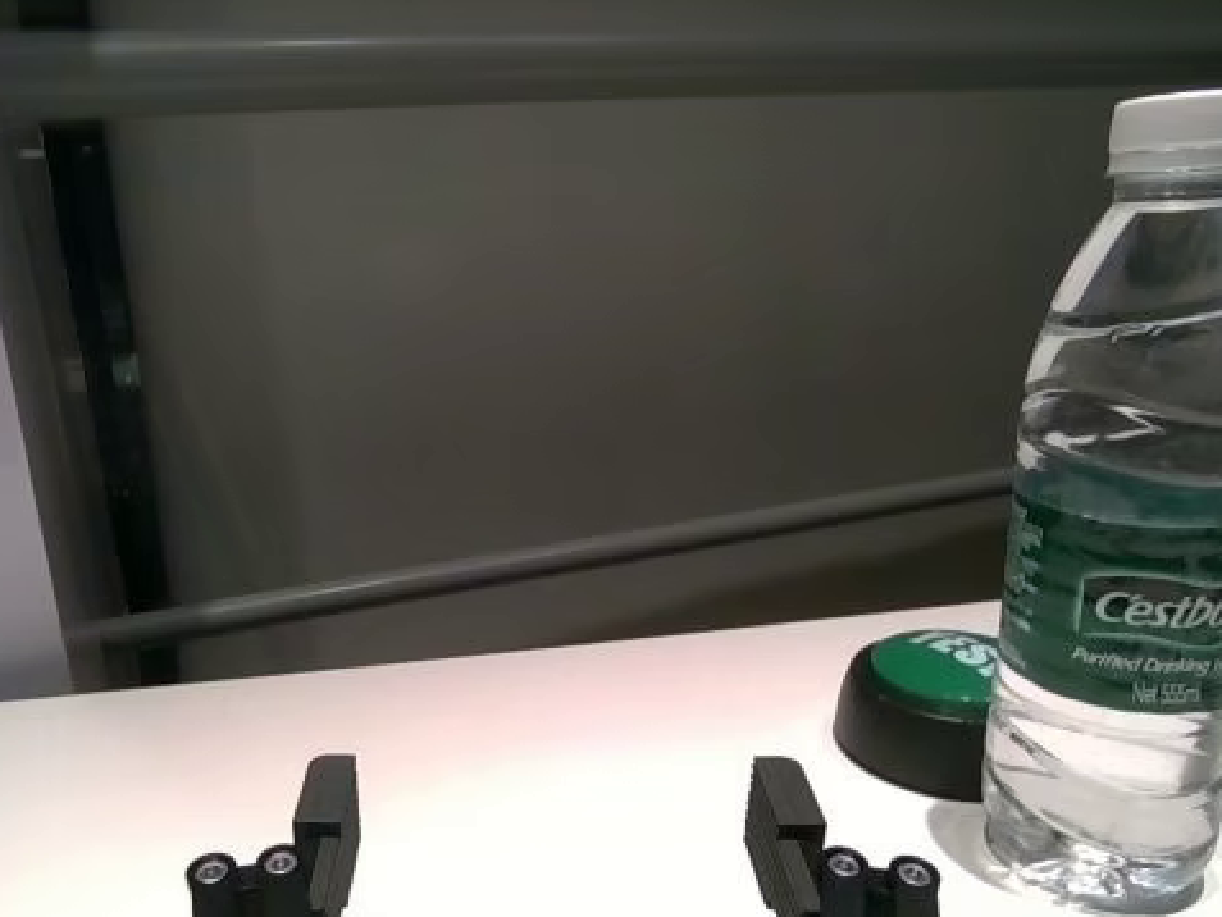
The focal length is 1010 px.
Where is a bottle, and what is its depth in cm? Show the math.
Location: (1156, 398)
Opposite edges: (1078, 905), (1205, 93)
Apparent size = sqrt((1205 - 1078)**2 + (905 - 93)**2) = 822 px
Real size ~ 21.7 cm
Distance from the camera = focal length * real size / apparent size = 1010 * 21.7 / 822 = 26.7 cm
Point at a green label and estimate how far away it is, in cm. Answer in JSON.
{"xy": [1120, 616], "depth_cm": 25.8}
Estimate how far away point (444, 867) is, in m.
0.329
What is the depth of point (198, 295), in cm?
81.5
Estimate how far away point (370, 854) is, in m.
0.337
